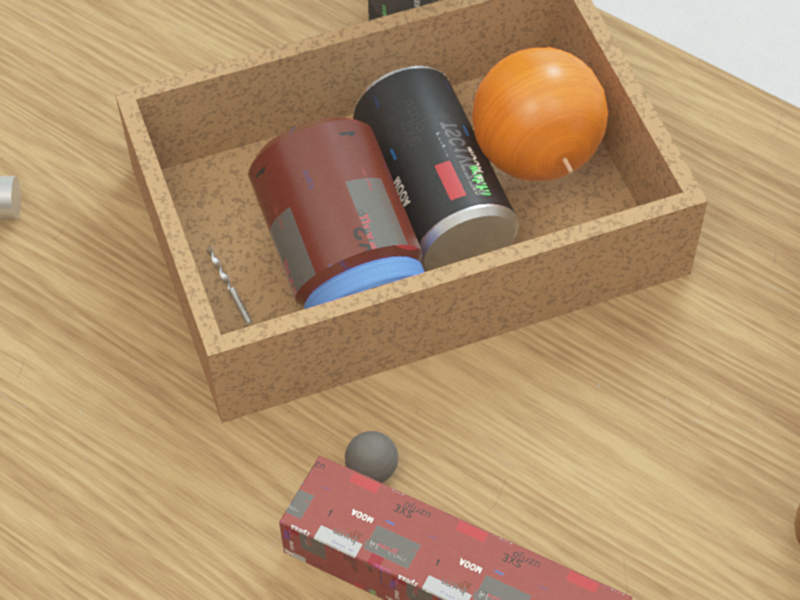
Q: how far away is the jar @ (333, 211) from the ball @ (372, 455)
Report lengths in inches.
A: 5.5 in
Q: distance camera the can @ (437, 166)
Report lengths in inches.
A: 39.8 in
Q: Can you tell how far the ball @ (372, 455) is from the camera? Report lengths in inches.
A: 37.4 in
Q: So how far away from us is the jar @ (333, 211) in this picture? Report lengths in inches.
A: 38.0 in
